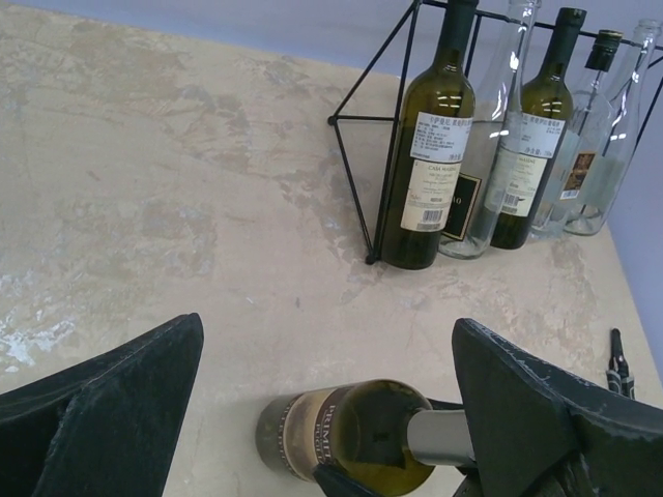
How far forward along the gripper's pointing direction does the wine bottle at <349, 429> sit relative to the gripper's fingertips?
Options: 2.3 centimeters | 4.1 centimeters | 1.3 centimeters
2.3 centimeters
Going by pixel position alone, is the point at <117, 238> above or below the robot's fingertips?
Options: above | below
above
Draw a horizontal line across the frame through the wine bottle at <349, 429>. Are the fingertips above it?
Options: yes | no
yes
